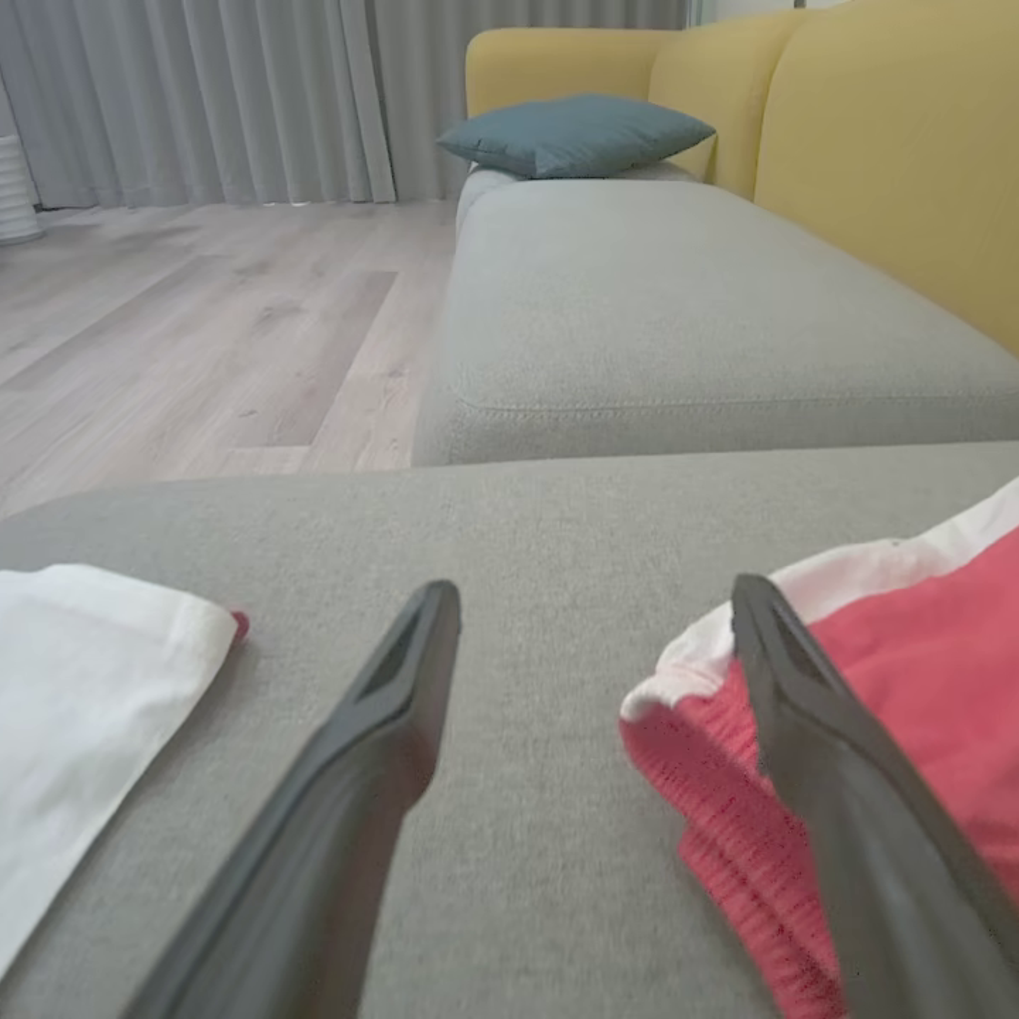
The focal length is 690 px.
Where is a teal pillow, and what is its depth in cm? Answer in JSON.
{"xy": [582, 136], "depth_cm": 147.4}
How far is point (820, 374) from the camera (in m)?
0.576
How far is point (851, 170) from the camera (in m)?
1.035
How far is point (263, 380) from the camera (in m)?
1.456
